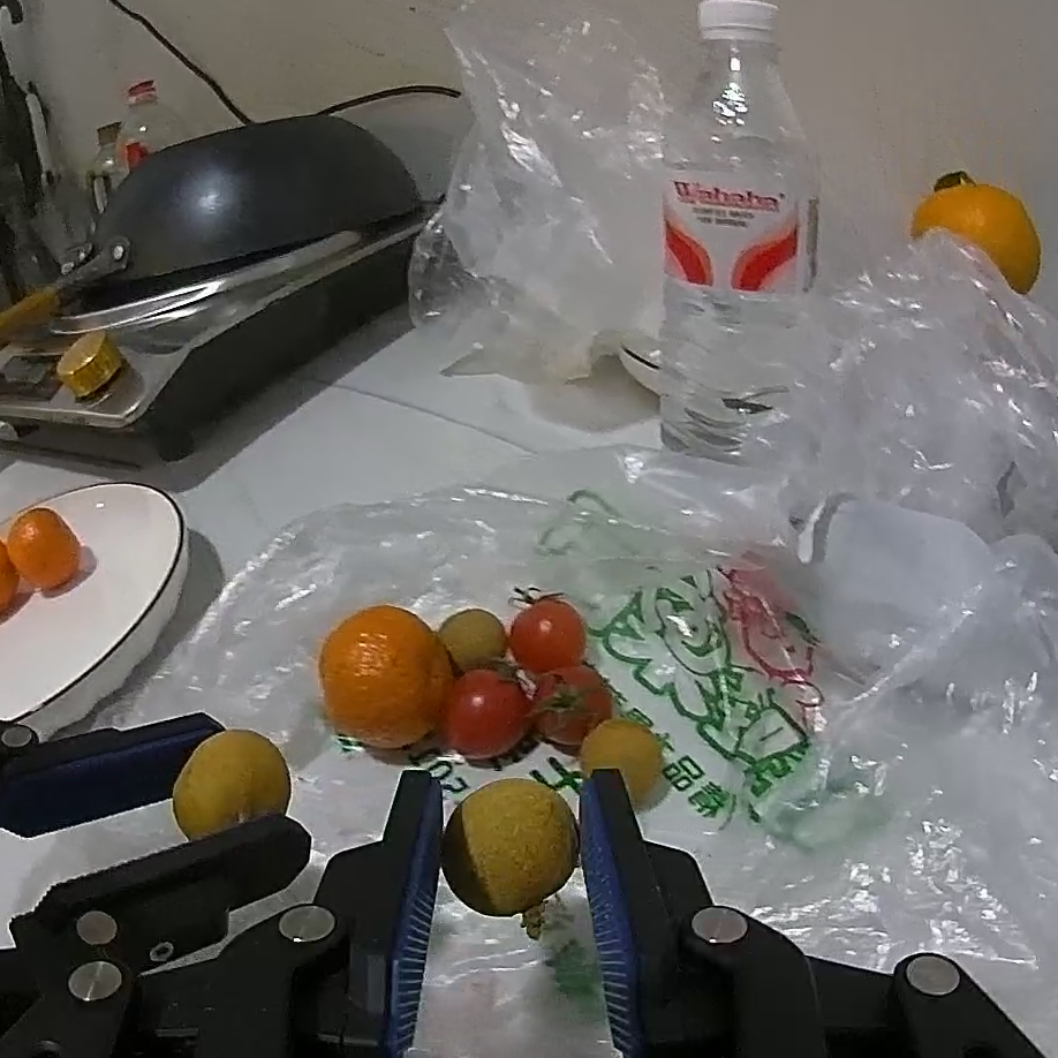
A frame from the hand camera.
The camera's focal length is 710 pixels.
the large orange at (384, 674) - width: 0.044 m
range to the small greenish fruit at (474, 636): 0.242 m
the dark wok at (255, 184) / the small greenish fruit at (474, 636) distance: 0.419 m
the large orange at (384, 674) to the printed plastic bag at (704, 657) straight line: 0.109 m
